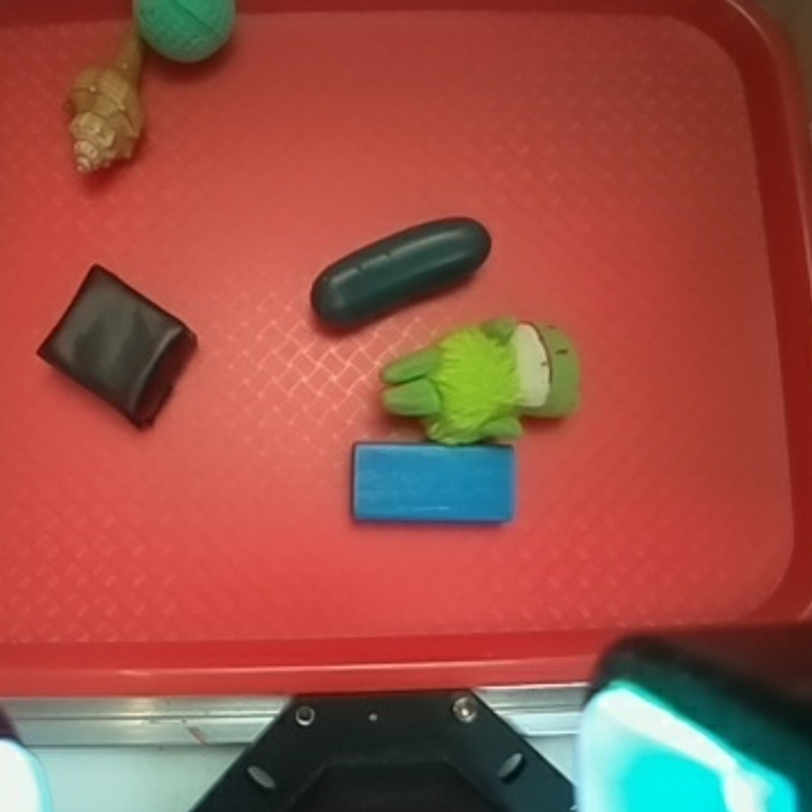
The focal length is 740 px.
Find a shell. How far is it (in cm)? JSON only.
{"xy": [104, 104], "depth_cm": 27.6}
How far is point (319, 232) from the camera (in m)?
0.298
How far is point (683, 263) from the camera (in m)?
0.300
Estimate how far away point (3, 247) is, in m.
0.296
